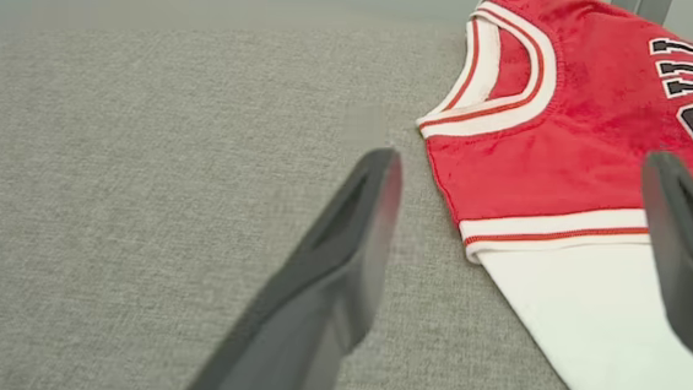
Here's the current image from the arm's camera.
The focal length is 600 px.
From the camera's viewpoint, is the spot at pixel (449, 14) closer in than the spot at pixel (502, 157)? Answer yes or no.
no
Need depth of the spot at pixel (514, 389) from the camera. Measure in centimeters.
20.6 cm or so.
Is it the case that the spot at pixel (243, 168) is closer to the camera than the spot at pixel (613, 263)? Answer yes or no.
no
